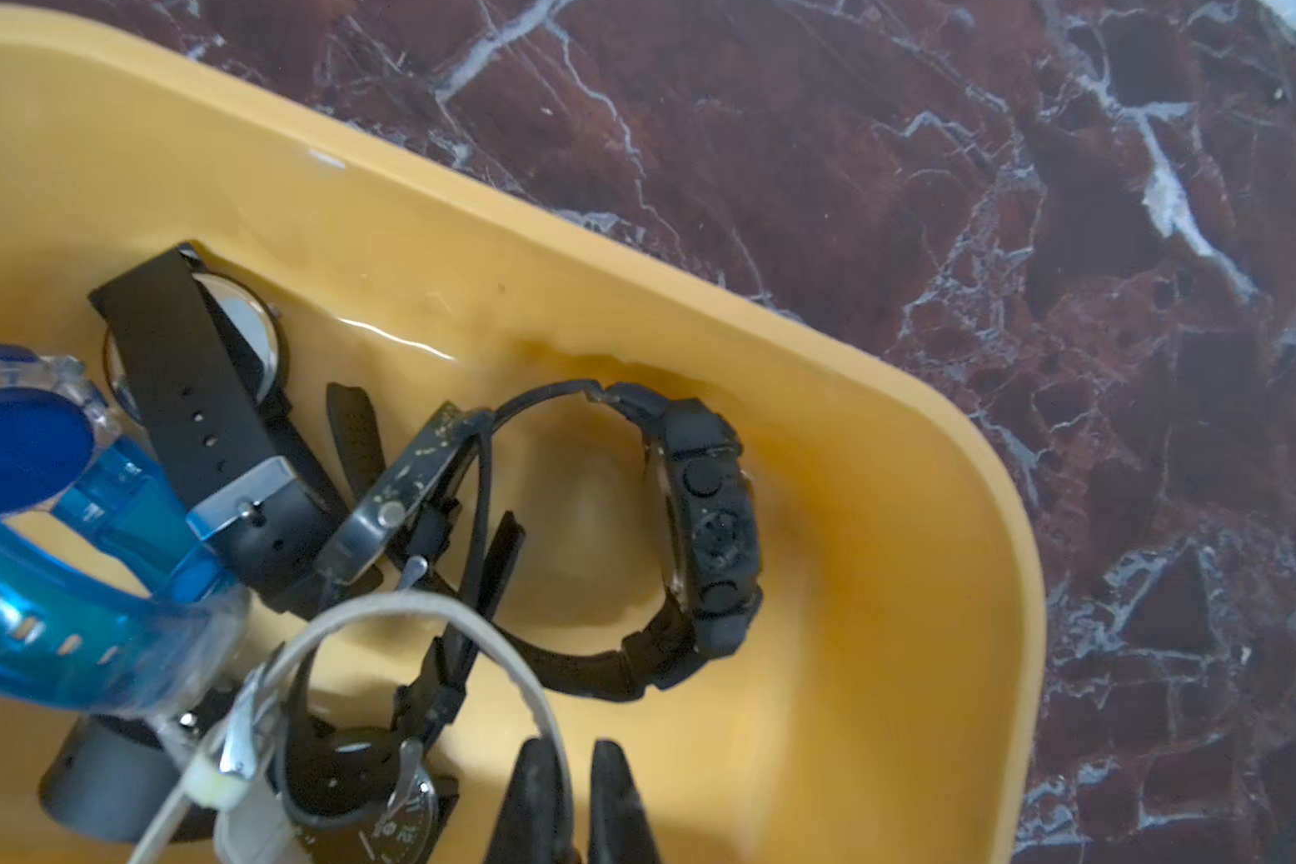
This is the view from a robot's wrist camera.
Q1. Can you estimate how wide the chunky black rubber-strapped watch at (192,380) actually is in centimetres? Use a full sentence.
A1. The real-world width of the chunky black rubber-strapped watch at (192,380) is close to 3.3 centimeters.

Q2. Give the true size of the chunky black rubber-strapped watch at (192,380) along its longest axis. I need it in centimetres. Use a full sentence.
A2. The estimated length of the chunky black rubber-strapped watch at (192,380) is 8.4 centimeters.

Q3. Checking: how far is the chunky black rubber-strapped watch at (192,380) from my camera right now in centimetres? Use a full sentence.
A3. The distance between the lens and the chunky black rubber-strapped watch at (192,380) is 12.1 centimeters.

